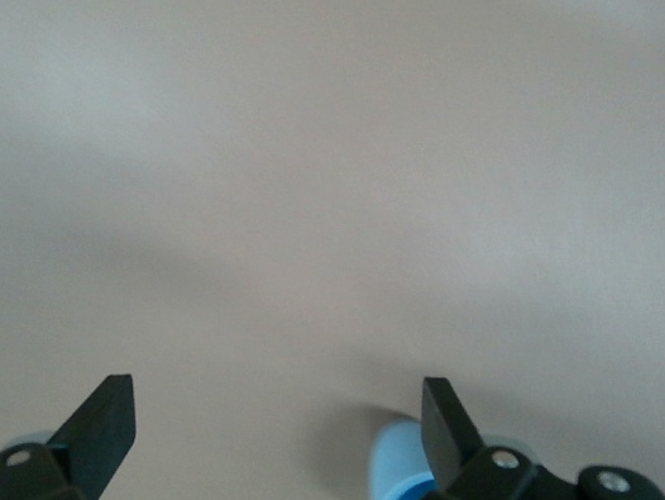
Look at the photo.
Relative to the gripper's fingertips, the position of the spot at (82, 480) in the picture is lower.
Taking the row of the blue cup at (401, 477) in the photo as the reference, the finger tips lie above it.
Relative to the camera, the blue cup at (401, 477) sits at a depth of 30.2cm.
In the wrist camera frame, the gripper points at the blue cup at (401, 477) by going down.
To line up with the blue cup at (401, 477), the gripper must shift right.
